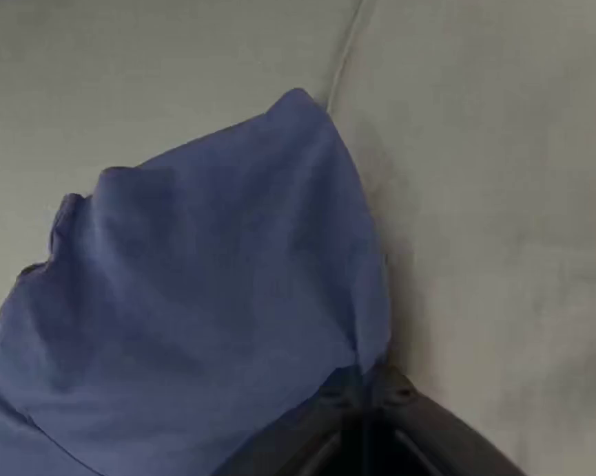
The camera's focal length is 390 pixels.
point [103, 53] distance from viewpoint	28.5 cm
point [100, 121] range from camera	24.0 cm
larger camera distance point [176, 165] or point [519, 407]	point [176, 165]
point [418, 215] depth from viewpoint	15.6 cm
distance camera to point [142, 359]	15.0 cm
